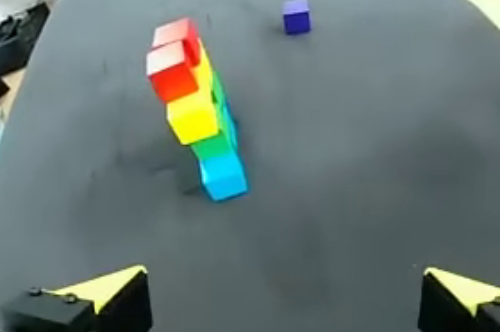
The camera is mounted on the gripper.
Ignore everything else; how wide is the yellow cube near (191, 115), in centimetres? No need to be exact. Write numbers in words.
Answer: three centimetres
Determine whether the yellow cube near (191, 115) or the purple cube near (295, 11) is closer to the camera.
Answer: the yellow cube
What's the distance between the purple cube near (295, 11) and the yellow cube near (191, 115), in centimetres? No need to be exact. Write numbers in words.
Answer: twenty-two centimetres
